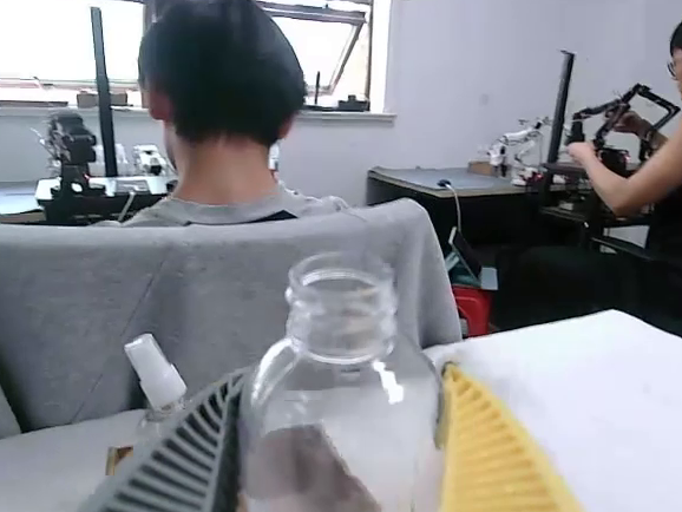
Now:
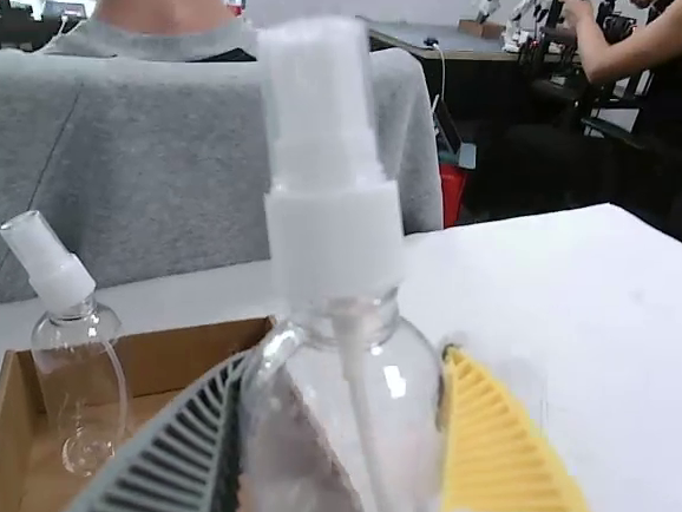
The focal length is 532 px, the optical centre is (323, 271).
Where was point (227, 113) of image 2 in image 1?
[273, 259]
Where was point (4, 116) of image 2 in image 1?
[110, 271]
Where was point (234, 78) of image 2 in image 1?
[278, 232]
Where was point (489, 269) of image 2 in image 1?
[503, 377]
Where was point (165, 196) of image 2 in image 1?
[225, 326]
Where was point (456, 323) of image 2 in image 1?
hidden
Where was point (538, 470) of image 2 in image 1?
on the gripper
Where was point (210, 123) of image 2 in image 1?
[261, 267]
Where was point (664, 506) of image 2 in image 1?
out of view
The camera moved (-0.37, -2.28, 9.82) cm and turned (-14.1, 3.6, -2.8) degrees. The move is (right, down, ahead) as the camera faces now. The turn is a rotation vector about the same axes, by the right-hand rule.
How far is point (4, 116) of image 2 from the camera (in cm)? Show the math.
Same point in image 1: (110, 271)
Lens distortion: small
With the camera's turn undone = (110, 271) rotated by (14.1, -3.6, 2.8) degrees = (66, 123)
Shift in x = 66 - 4 = 62 px
Pixels from centre = 66 - 323 = -257 px
Depth = (focal length * move right - pixels from centre * move ahead) / shift = (532 * (-0.37) - (-257) * 9.82) / 62 = (-196.84 - (-2523.74)) / 62 = 2326.9 / 62 = 37.5 cm
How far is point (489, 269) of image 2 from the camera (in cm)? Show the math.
Same point in image 1: (503, 377)
Lens distortion: small
With the camera's turn undone = (503, 377) rotated by (14.1, -3.6, 2.8) degrees = (461, 251)
Shift in x = 461 - 489 = -28 px
Pixels from centre = 461 - 323 = 138 px
Depth = (focal length * move right - pixels from centre * move ahead) / shift = (532 * (-0.37) - 138 * 9.82) / (-28) = (-196.84 - 1355.16) / (-28) = -1552 / (-28) = 55.4 cm
